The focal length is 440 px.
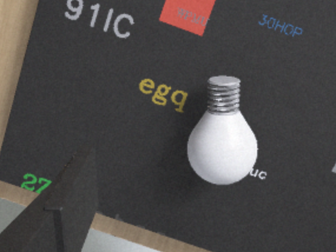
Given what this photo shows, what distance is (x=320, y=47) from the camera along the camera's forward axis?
0.629 feet

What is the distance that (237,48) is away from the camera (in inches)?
7.66

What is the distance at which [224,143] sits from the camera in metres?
0.180

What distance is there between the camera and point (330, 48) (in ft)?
0.628

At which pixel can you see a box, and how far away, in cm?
(250,10), 18.8 cm

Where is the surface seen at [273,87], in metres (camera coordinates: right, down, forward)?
(0.049, -0.018, 0.200)

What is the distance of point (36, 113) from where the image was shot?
0.698 ft

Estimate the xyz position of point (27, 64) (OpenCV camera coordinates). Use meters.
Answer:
(-0.065, -0.029, 0.204)

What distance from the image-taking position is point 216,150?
0.592ft

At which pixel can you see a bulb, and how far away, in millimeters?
[221,136], 181 millimeters

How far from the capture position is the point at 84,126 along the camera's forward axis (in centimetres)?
21.3

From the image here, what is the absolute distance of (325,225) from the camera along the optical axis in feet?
0.730
